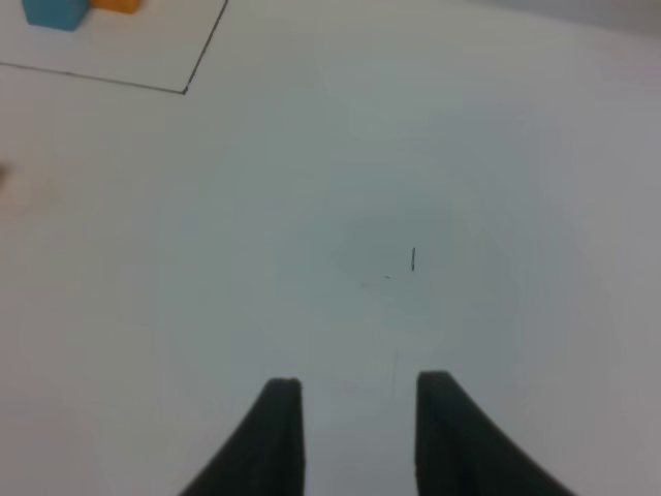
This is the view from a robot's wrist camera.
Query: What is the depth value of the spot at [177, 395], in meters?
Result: 0.351 m.
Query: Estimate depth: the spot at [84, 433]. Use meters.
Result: 0.332 m.
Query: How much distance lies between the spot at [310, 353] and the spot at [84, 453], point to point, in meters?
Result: 0.132 m.
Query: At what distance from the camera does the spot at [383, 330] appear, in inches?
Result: 15.5 in.
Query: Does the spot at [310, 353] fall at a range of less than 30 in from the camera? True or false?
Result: True.
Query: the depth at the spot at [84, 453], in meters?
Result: 0.326 m.
